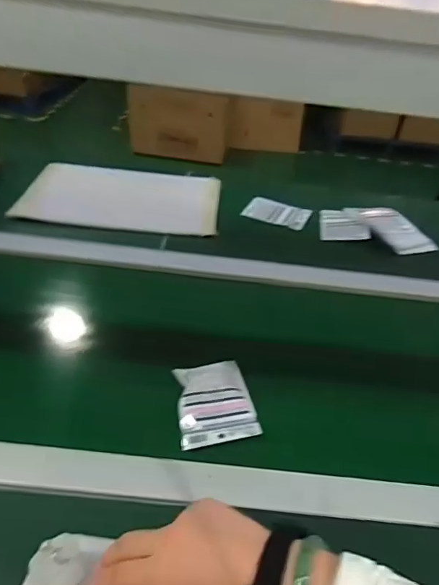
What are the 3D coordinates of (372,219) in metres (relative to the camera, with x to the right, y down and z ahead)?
(0.329, -0.154, 0.992)

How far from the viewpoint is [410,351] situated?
3.853 ft

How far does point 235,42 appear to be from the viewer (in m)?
1.386

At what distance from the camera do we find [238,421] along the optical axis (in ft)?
1.943

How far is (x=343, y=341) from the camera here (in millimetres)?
1249

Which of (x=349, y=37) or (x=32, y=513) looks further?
(x=349, y=37)

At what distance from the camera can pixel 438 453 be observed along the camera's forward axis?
112.0cm

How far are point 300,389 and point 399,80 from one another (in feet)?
2.978

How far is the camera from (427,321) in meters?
1.147

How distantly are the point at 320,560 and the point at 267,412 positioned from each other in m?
1.015

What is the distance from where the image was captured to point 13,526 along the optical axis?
18.64 inches

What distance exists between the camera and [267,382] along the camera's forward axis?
4.291ft

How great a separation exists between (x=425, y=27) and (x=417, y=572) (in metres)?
1.212

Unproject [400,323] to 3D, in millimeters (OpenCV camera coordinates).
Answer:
(472, 83, 1185)

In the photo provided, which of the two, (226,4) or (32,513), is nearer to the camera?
(32,513)

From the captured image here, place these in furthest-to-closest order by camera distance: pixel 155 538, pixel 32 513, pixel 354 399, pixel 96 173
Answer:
pixel 354 399, pixel 96 173, pixel 32 513, pixel 155 538

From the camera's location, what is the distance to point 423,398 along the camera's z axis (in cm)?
115.3

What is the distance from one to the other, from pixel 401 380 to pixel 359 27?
3.074 feet

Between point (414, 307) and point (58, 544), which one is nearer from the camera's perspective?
point (58, 544)

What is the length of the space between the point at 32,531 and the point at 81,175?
31.17 inches

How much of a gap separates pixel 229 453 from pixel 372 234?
0.727 meters

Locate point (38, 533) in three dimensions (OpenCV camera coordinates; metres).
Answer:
(-0.192, 0.256, 0.486)

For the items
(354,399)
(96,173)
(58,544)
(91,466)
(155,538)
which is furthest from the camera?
(354,399)
